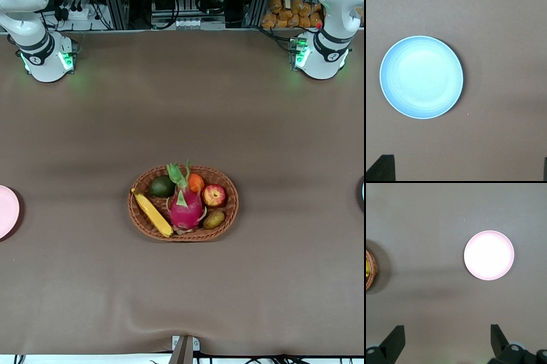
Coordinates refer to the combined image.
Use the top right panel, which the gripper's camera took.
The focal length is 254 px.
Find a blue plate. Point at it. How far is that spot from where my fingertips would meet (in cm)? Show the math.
Where the fingertips would meet: pixel (469, 171), depth ~ 16.4 cm
Blue plate: pixel (421, 78), depth ~ 61.6 cm
Ahead = object depth - fingertip depth = 61.6 - 16.4 = 45.2 cm
Right of the fingertips ~ -14.5 cm
Down from the fingertips ~ -5.7 cm
Straight-line distance = sqrt(ahead**2 + right**2 + down**2) = sqrt(45.2**2 + (-14.5)**2 + (-5.7)**2) = 47.8 cm
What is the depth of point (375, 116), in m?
0.638
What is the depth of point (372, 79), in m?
0.624
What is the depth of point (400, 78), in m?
0.617
